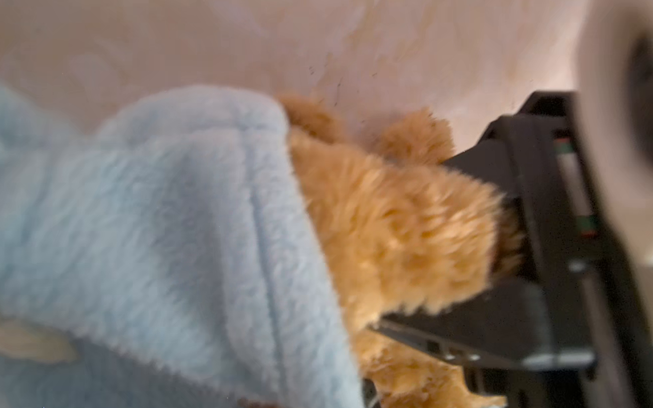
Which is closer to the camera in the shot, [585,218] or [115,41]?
[585,218]

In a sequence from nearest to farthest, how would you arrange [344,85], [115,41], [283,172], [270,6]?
[283,172] → [115,41] → [270,6] → [344,85]

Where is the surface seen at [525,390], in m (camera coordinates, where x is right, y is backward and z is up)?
(0.064, -0.103, -0.056)

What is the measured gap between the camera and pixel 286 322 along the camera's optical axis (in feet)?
0.210

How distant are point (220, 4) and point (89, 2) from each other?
51 mm

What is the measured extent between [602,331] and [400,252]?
59 millimetres

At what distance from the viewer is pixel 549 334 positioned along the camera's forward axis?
0.262 ft

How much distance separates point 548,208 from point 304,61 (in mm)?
141

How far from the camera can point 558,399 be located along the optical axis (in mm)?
92

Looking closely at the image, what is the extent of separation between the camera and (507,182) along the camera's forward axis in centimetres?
9.7

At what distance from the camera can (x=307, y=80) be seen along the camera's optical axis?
7.42 inches

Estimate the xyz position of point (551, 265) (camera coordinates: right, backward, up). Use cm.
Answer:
(6.0, -8.5, -1.5)

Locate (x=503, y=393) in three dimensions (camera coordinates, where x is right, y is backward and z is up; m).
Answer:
(0.064, -0.116, -0.064)

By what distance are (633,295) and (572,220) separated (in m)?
0.023

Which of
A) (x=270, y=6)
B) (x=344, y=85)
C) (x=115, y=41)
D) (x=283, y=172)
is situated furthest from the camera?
(x=344, y=85)

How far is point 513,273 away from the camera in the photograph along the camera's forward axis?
3.61 inches

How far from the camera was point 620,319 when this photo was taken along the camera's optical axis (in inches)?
3.24

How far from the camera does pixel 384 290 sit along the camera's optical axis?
78 millimetres

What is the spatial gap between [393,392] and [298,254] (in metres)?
0.097

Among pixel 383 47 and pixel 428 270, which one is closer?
pixel 428 270

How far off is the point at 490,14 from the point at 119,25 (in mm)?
245

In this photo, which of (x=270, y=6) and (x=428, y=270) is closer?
(x=428, y=270)

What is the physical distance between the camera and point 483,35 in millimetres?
252
